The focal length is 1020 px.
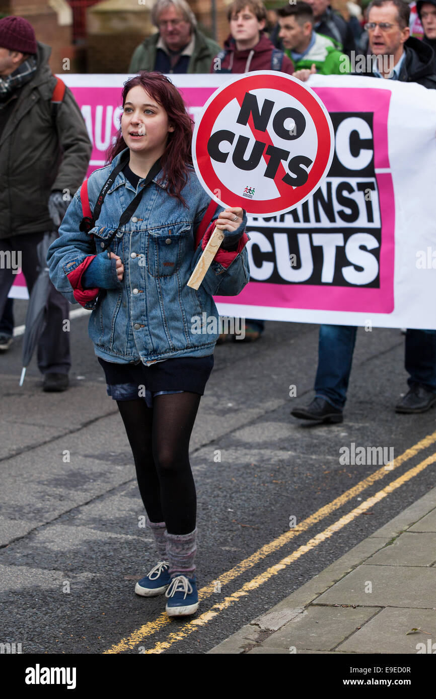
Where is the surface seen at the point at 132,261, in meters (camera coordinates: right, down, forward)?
(-0.32, -0.33, 3.82)

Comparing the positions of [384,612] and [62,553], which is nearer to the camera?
[384,612]

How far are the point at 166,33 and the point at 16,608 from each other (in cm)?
592

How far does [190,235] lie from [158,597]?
1519 millimetres

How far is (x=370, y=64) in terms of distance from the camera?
656cm

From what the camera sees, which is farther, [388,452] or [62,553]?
[388,452]

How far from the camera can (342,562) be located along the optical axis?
14.4 feet

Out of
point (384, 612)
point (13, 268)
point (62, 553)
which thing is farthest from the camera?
point (13, 268)

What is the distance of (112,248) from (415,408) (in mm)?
3214

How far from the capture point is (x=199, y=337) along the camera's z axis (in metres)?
3.88

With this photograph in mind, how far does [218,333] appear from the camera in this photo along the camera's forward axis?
13.0 feet

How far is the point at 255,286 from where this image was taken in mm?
6656

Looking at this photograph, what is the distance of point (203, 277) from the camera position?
3738 millimetres

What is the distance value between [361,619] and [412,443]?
2.43m

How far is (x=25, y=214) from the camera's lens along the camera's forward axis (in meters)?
6.88

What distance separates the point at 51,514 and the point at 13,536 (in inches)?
12.0

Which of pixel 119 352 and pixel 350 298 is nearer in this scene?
pixel 119 352

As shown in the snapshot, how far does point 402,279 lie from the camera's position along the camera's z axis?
6.10 meters

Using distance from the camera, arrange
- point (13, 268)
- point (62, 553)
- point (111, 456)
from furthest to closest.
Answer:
1. point (13, 268)
2. point (111, 456)
3. point (62, 553)

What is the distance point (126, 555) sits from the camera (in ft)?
15.1

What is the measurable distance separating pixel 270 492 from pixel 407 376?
228 centimetres

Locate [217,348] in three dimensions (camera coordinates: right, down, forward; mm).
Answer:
(-2, -10, 8141)

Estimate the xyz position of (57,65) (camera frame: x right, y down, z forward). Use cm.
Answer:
(-348, -618, 2203)
